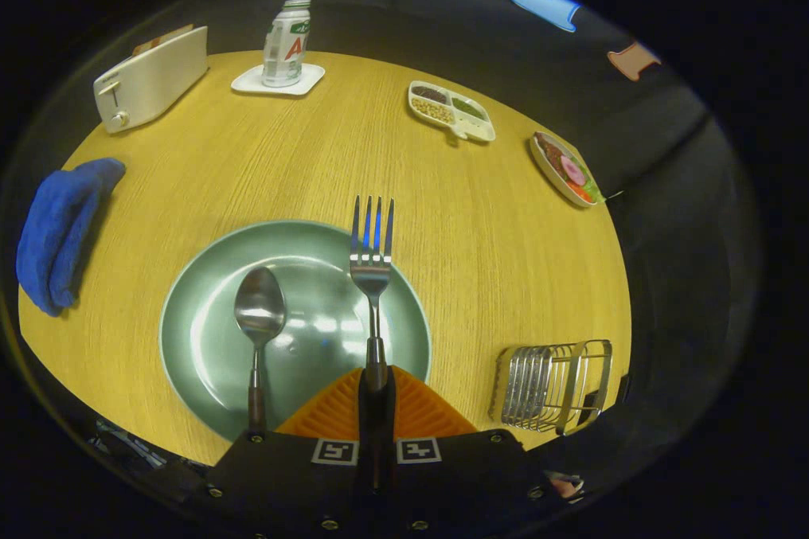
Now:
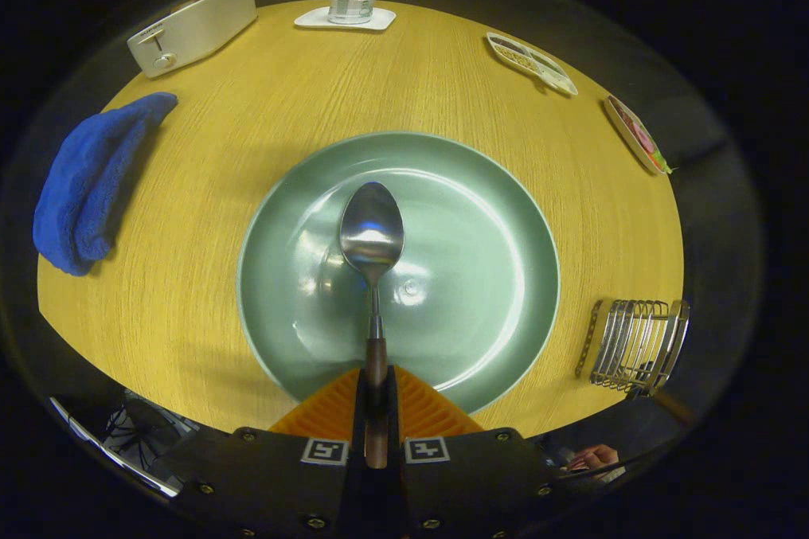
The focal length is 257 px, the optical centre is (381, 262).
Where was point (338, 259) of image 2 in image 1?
[237, 326]
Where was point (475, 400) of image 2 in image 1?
hidden
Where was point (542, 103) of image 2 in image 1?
[450, 157]
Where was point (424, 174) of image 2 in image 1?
[305, 259]
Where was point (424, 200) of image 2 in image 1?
[302, 277]
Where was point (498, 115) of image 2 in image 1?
[392, 183]
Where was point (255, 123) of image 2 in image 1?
[181, 202]
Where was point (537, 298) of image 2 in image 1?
[415, 358]
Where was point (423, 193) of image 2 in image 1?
[301, 272]
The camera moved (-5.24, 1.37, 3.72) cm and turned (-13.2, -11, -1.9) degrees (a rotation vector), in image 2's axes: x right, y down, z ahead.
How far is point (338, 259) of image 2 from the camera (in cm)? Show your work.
Match in image 1: (237, 326)
Lens distortion: too large to triangulate
Depth ≈ 15.7 cm
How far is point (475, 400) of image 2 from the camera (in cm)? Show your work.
Match in image 1: hidden, so can't triangulate
Depth ≈ 14.5 cm
